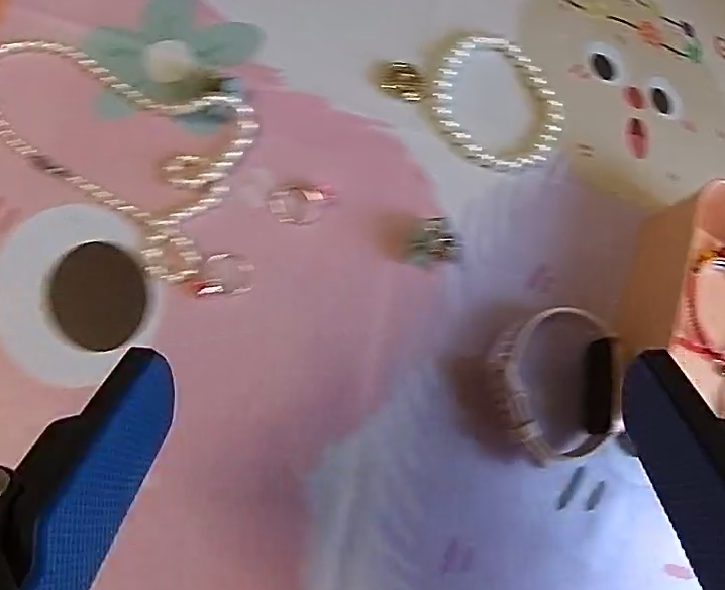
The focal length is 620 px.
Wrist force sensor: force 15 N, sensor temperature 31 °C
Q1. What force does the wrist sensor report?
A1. 15 N

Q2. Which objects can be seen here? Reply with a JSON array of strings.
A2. ["pearl-like necklace", "pearl-like bracelet", "rings", "small green and metallic item", "watch or fitness tracker with a pale pink band", "orange box-like container", "red string of jewellery", "gripper fingers", "cartoon-patterned surface"]

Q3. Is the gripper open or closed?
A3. Open

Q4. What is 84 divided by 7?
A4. 12

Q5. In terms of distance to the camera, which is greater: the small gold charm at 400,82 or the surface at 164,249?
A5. small gold charm at 400,82

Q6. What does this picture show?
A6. A robot gripper's two blue and black fingers reach over a colourful cartoon-patterned surface with pearl-like jewellery, rings and a pale pink banded watch or fitness tracker on it.

